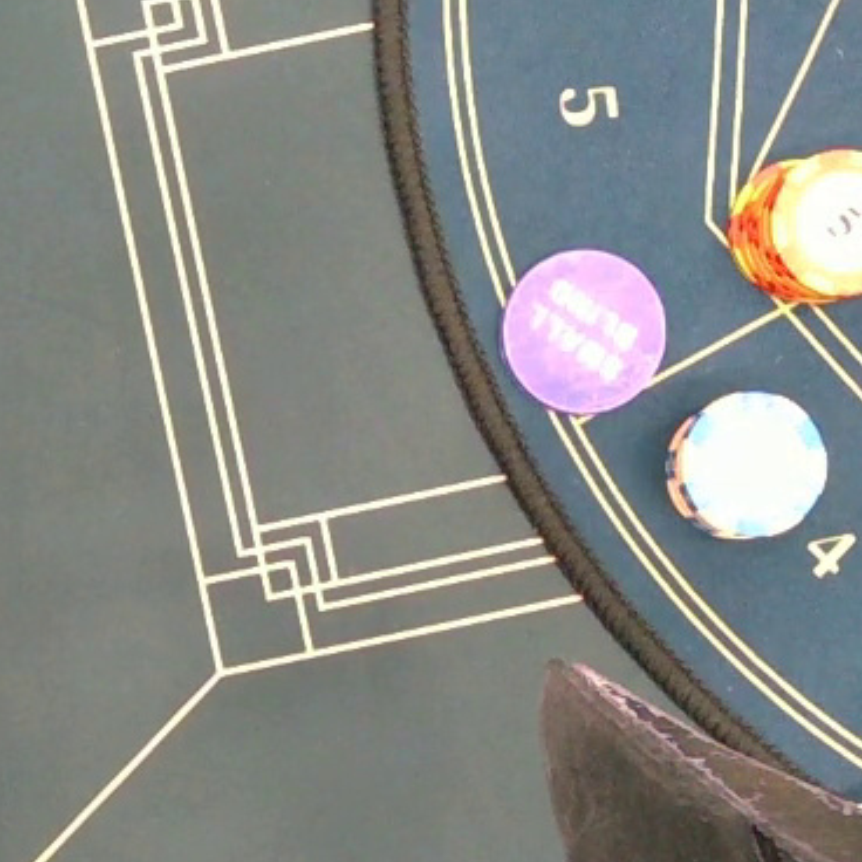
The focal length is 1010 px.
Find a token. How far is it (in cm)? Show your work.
Position in the image: (582, 317)
Endpoints: (502, 332), (664, 332)
Apparent size = 664 - 502 = 162 px
Real size: about 4.7 cm
Distance from the camera = focal length * real size / apparent size = 1010 * 4.7 / 162 = 29.3 cm
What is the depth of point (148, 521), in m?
0.301
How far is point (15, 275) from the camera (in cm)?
30.0
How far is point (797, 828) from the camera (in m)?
0.084
